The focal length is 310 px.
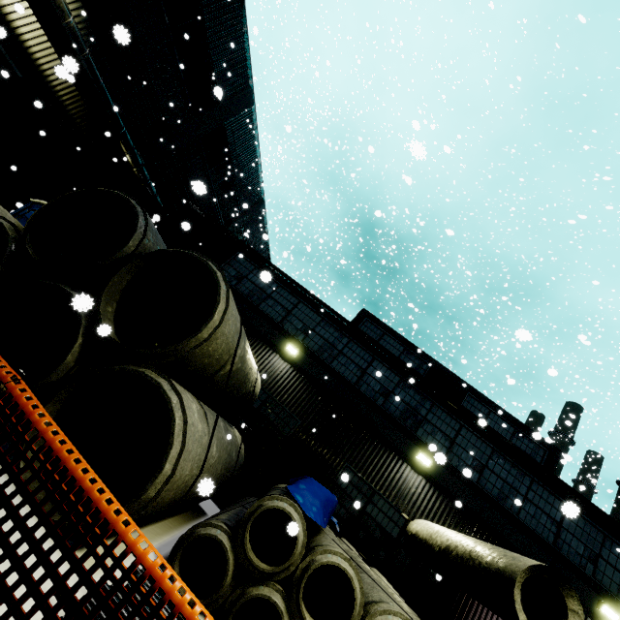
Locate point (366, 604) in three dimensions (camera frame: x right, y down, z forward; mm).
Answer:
(867, 4498, 4742)

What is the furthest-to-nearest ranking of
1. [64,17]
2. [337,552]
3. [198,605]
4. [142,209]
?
[64,17], [142,209], [337,552], [198,605]

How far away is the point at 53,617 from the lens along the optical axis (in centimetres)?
189

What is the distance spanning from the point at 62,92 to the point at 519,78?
1489cm

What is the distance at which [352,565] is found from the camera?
4.66 meters

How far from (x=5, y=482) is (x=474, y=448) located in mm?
12394

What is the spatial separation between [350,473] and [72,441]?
834 cm

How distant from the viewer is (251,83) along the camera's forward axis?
1722 cm

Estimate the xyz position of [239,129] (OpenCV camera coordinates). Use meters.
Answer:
(-4.24, -10.91, 18.72)

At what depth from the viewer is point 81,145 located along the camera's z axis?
12.8 metres

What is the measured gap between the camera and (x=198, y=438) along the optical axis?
14.9 feet

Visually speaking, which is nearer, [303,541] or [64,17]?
[303,541]

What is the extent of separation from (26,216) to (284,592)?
39.9ft

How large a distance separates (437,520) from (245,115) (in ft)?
71.0

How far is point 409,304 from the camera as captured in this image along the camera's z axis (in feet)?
28.0

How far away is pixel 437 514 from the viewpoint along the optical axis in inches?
388

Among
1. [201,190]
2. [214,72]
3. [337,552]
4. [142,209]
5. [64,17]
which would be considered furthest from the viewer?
[214,72]

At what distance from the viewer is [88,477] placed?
7.29 ft

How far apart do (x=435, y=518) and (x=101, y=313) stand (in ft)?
35.9

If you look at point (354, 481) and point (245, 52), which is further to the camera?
point (245, 52)

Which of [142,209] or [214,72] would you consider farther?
[214,72]

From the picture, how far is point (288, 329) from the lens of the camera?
41.6 ft

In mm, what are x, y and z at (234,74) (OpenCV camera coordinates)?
(-3943, -12389, 16281)
